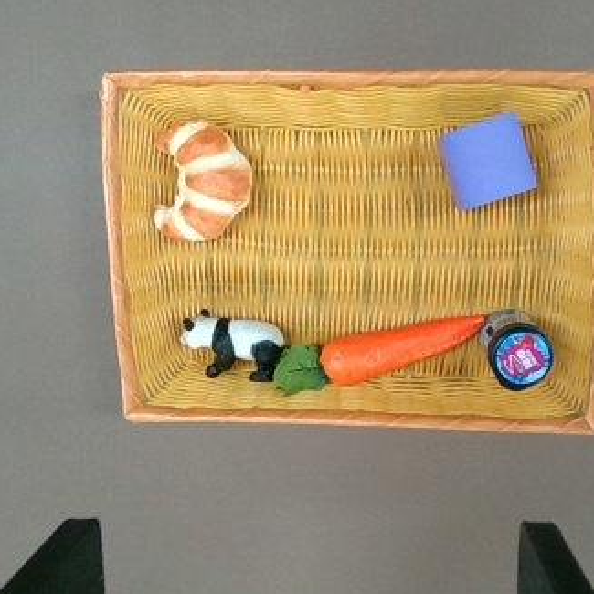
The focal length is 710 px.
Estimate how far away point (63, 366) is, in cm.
65.2
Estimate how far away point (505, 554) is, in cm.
65.3
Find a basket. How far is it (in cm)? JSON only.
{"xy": [351, 242], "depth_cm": 61.8}
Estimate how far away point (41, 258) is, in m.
0.64
